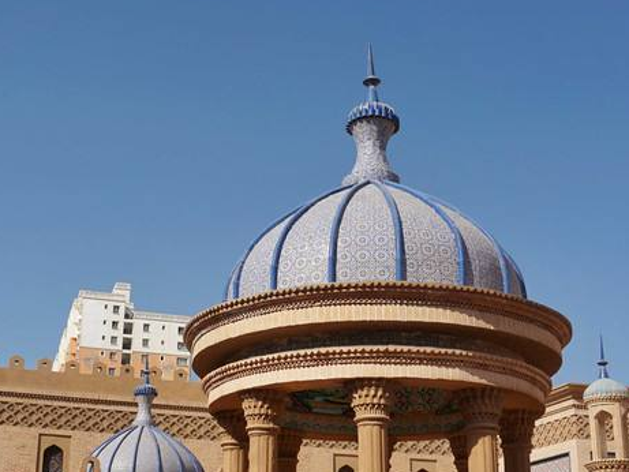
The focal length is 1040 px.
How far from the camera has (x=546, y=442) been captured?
34822 mm

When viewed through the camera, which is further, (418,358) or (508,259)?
(508,259)

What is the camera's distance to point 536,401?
13316mm

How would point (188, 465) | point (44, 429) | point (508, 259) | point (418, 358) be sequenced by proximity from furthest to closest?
1. point (44, 429)
2. point (188, 465)
3. point (508, 259)
4. point (418, 358)

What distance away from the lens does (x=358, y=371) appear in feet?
39.6

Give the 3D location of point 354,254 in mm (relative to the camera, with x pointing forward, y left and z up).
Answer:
(13039, -488, -236)

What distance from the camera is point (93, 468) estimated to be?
23.6 m

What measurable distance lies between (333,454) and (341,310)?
25.0 metres

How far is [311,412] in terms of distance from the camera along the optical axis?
15.0 metres

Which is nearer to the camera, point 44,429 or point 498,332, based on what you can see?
point 498,332

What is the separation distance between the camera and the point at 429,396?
14618 millimetres

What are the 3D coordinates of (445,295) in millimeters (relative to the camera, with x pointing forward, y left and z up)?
(12176, -1514, -696)

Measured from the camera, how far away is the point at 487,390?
12.3 metres

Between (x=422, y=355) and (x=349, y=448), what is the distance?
2545 cm

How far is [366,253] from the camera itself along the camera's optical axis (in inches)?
512

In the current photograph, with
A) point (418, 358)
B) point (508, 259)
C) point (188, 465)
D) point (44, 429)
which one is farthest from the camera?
point (44, 429)

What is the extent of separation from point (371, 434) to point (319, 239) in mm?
2741

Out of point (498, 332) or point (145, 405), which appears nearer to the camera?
point (498, 332)

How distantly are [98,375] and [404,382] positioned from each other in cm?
2431

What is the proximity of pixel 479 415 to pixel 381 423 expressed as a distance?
1.23 m

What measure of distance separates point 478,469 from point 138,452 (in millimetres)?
14909

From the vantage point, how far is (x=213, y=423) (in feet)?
114

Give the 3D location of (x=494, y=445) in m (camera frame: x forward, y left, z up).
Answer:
(12.25, -2.10, -2.46)
